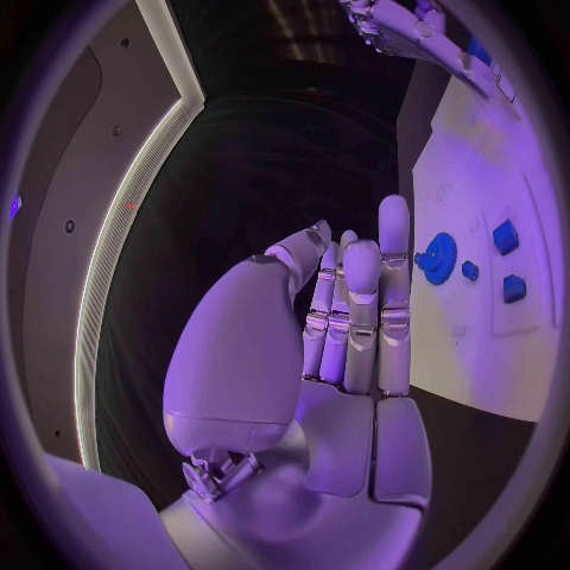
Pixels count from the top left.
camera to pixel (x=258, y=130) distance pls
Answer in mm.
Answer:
842
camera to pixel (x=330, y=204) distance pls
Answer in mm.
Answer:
713
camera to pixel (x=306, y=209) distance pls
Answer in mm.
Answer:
729
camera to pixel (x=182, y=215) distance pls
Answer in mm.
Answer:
838
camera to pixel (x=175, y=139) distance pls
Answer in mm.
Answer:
993
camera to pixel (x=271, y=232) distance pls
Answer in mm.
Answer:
741
